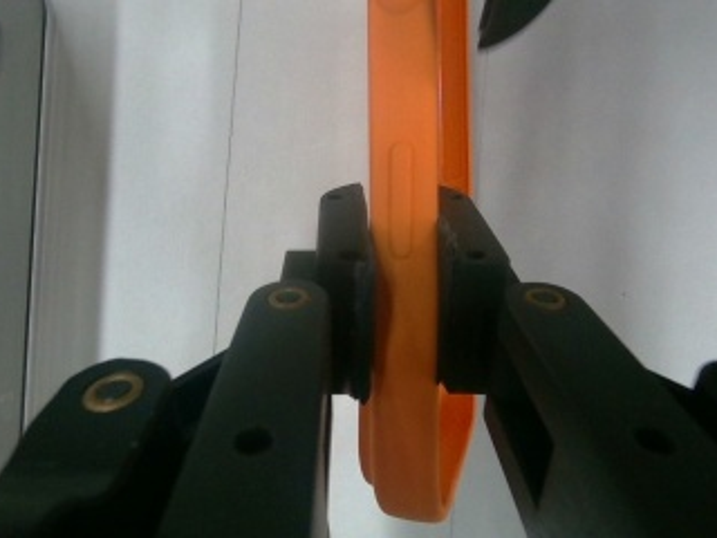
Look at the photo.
- the spot at pixel column 175, row 173 camera range (cm): 18.1
- the orange flat case seen at column 408, row 225 range from camera (cm): 7.2
- the spot at pixel column 218, row 301 z distance from camera (cm): 18.0
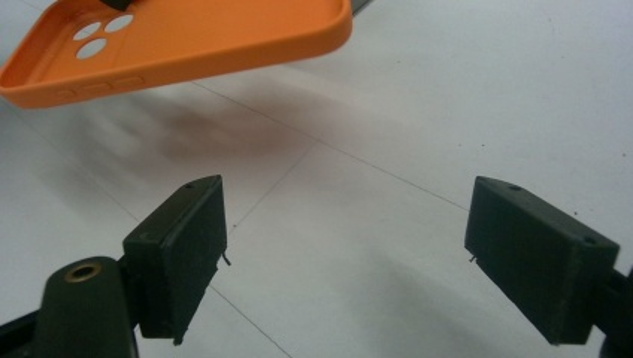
- the phone case seen at column 187, row 38 camera range (cm): 14.5
- the spot at pixel column 78, row 227 range from camera (cm): 16.8
- the spot at pixel column 454, row 21 z distance from camera (cm): 23.9
